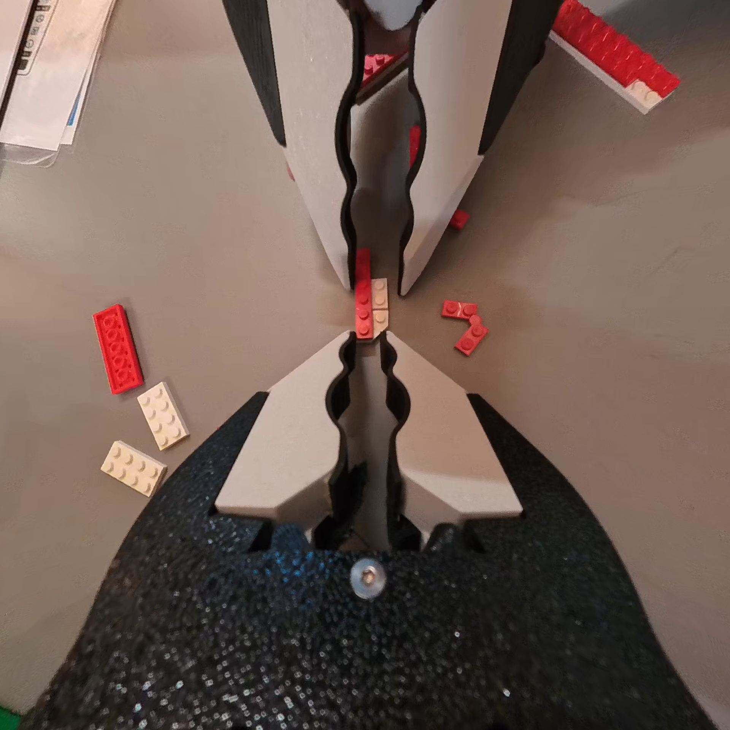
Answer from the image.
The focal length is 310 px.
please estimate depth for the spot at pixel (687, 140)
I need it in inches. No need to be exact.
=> Looks like 6 inches.
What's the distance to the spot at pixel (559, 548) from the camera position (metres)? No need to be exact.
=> Looks like 0.06 metres.
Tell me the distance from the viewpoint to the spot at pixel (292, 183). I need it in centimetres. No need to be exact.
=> 17 centimetres, roughly.
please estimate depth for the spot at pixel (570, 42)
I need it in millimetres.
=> Around 159 millimetres.
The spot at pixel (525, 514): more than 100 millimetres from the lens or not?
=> no
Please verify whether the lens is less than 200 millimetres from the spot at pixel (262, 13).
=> yes
